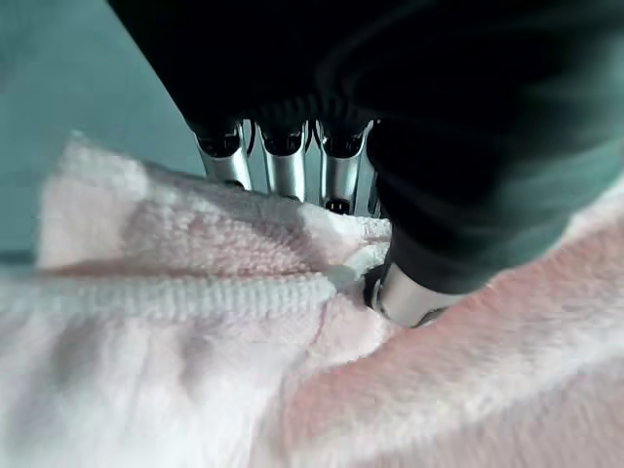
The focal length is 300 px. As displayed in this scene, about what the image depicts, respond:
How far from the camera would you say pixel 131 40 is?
0.732 feet

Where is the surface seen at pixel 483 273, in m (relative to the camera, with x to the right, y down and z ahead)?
(0.042, 0.006, 0.078)

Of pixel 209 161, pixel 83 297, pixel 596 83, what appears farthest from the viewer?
pixel 83 297

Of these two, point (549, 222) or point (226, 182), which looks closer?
point (549, 222)

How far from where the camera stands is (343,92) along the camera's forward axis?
0.070 metres

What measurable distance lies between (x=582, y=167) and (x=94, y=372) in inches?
7.43

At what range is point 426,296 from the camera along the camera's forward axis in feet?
0.324

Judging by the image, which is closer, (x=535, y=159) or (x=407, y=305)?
(x=535, y=159)

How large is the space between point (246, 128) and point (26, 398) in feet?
0.565

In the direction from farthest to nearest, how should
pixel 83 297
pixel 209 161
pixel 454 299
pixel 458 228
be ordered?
pixel 83 297 → pixel 209 161 → pixel 454 299 → pixel 458 228

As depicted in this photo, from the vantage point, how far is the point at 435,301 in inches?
3.91

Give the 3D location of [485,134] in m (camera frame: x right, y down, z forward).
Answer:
(0.029, -0.021, 0.054)

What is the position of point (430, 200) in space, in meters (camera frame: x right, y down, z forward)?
(0.025, -0.011, 0.067)

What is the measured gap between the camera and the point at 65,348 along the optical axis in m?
0.151

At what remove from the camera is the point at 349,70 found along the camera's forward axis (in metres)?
0.063

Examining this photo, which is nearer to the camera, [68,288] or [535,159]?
[535,159]

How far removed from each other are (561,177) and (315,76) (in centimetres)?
5.3

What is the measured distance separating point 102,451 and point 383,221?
0.160m

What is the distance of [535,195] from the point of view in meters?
0.056

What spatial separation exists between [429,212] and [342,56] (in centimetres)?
3.7

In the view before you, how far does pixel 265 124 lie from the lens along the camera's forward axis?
93 mm

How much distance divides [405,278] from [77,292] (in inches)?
6.23

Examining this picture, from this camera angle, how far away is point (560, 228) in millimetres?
65
